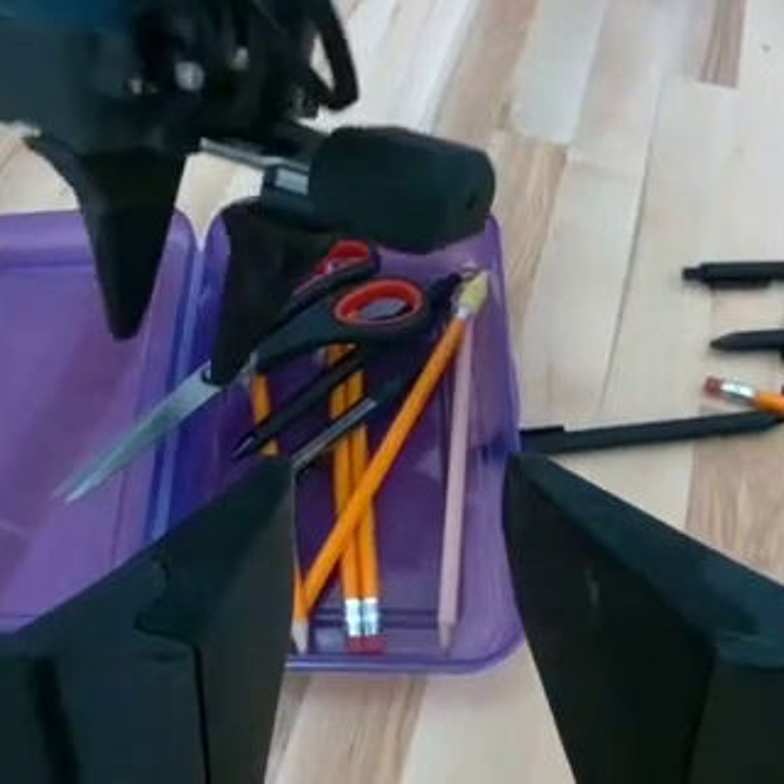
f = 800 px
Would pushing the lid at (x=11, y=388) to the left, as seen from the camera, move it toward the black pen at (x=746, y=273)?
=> No.
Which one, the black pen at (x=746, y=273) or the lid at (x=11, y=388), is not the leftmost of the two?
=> The black pen.
